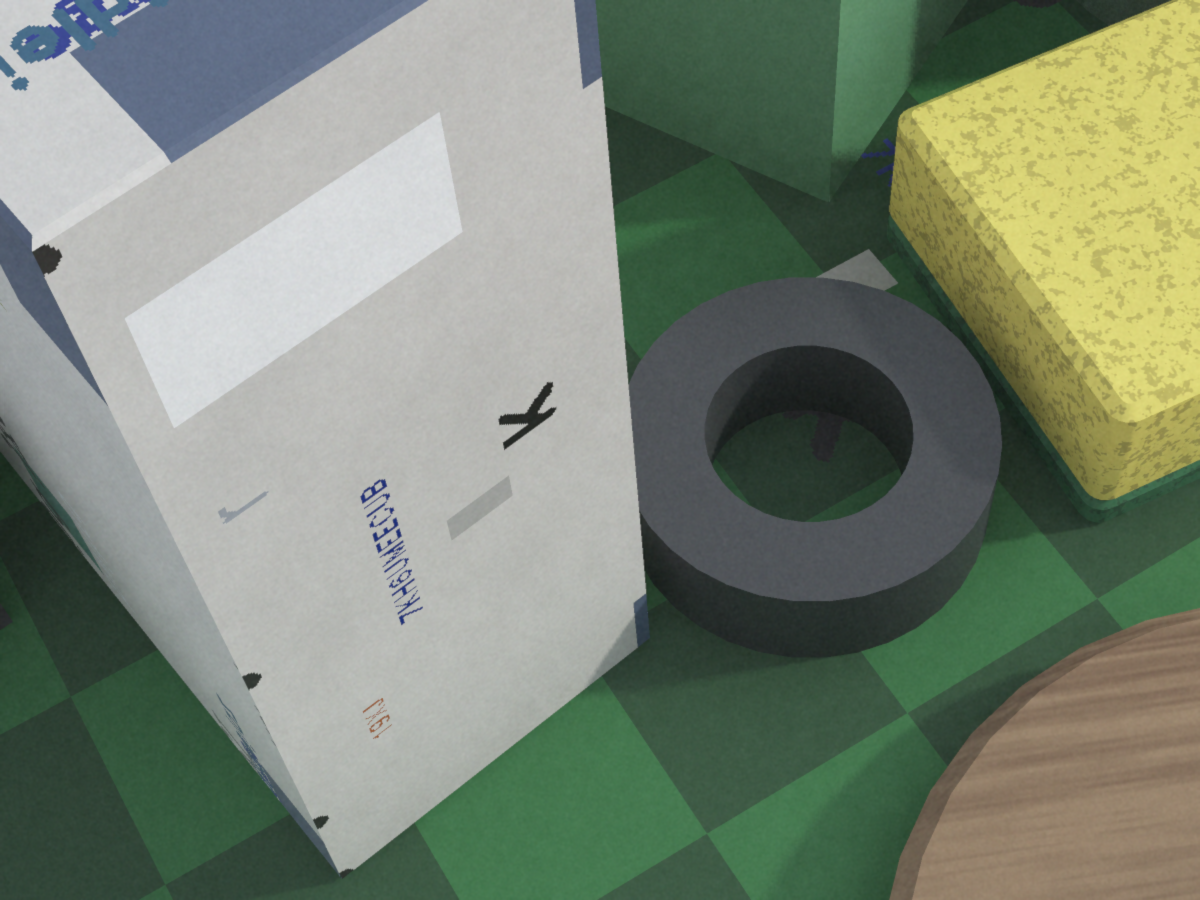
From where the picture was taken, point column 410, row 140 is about 19.0 centimetres away.
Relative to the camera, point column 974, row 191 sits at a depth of 31.4 centimetres.
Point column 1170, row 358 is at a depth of 29.6 centimetres.
